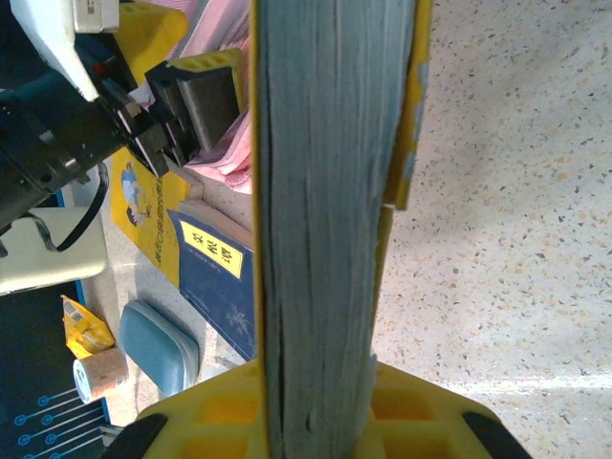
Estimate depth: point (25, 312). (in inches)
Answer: 29.3 inches
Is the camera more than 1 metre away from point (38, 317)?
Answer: No
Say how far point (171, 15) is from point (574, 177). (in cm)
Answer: 28.4 centimetres
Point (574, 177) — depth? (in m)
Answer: 0.196 metres
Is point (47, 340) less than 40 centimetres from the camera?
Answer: No
